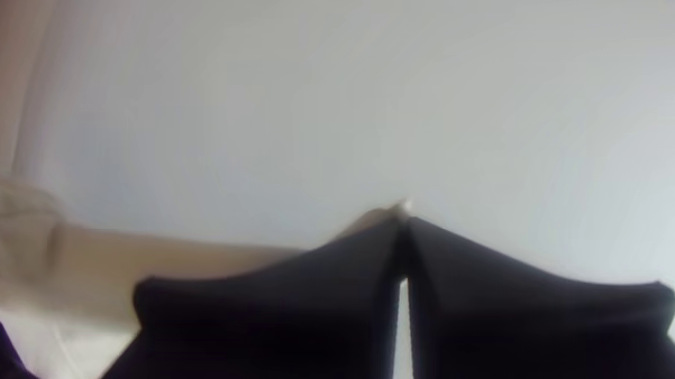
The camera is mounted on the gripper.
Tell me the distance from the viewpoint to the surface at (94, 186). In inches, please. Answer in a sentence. Relative to the camera, the surface at (94, 186) sits at a depth of 29.6 inches.
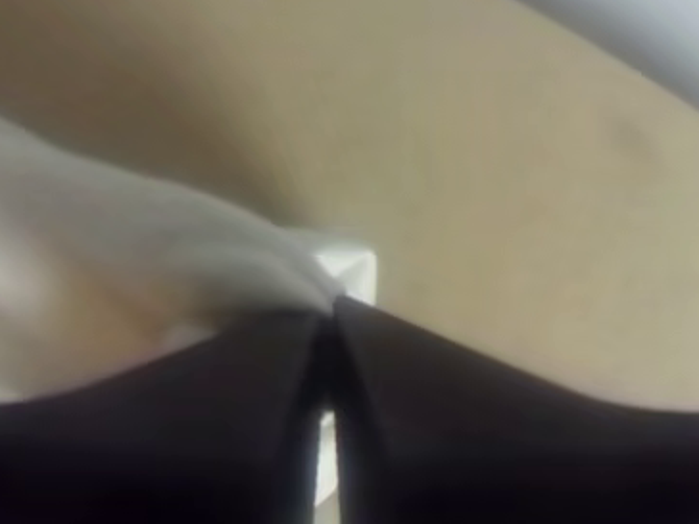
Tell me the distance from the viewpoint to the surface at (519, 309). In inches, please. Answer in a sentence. Relative to the camera, the surface at (519, 309) sits at a depth of 9.4 inches.
